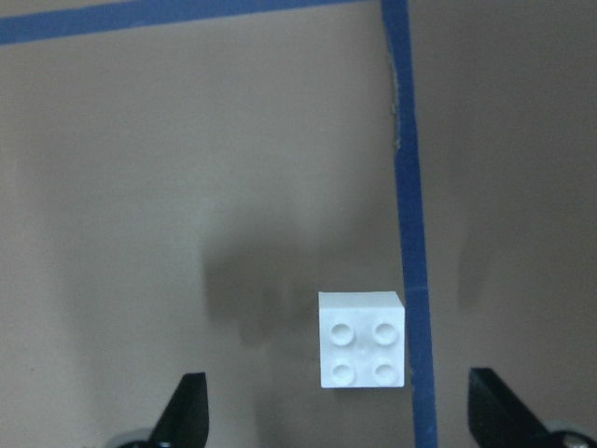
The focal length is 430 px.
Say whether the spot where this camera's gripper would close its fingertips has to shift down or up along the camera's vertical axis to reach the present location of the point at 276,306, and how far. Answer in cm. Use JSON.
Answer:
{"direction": "up", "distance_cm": 2.3}

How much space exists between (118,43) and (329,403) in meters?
0.171

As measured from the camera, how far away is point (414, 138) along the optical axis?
16.9 centimetres

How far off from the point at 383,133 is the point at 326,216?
39mm

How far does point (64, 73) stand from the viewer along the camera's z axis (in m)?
0.169

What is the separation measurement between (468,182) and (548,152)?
0.033m

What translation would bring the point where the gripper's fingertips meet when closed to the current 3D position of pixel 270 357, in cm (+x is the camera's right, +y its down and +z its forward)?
(-2.6, -0.1, 2.5)

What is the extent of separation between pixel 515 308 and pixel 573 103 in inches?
3.31

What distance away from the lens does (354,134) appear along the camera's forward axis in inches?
6.69

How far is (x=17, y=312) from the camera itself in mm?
184

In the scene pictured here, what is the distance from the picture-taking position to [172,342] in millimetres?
185

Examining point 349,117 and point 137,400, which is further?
point 137,400

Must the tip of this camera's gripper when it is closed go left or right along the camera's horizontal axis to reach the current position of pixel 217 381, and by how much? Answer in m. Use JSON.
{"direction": "left", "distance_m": 0.048}

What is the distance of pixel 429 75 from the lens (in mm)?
166

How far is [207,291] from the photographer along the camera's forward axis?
181 millimetres

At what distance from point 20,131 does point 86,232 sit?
0.048 metres

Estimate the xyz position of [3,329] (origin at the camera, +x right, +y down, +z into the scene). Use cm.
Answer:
(-12.8, 4.5, 18.5)

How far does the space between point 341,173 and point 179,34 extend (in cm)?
8.2

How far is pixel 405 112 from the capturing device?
16.8cm

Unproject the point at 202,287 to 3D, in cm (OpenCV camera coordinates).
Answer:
(-4.1, 2.6, 18.1)

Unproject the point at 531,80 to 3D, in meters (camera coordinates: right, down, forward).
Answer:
(0.088, -0.055, 0.165)

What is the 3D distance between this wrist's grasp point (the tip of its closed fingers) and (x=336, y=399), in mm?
33

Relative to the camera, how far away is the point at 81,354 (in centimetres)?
18.6

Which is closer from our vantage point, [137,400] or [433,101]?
[433,101]
